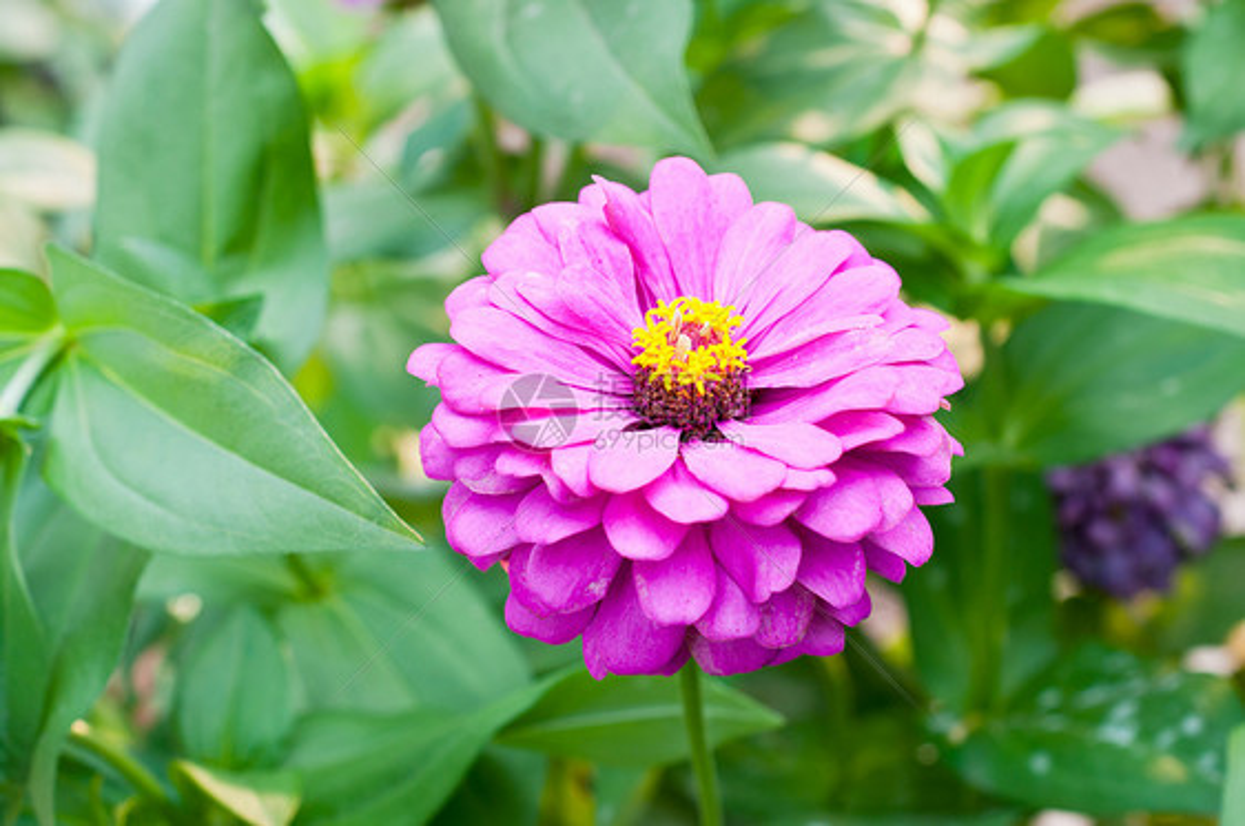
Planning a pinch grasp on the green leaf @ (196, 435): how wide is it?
3.5cm wide.
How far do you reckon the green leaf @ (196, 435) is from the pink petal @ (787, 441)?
Around 10.1cm.
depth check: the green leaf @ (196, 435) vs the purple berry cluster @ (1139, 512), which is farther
That's the purple berry cluster.
